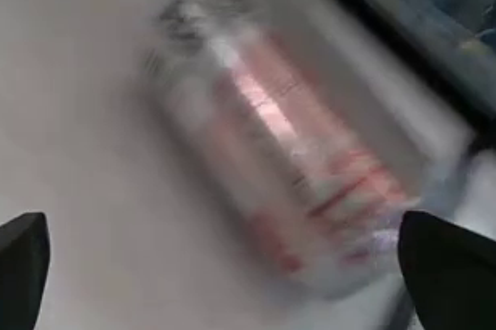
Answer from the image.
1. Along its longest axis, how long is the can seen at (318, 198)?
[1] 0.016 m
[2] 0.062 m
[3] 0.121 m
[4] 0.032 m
[3]
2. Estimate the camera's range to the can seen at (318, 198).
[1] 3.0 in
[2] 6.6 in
[2]
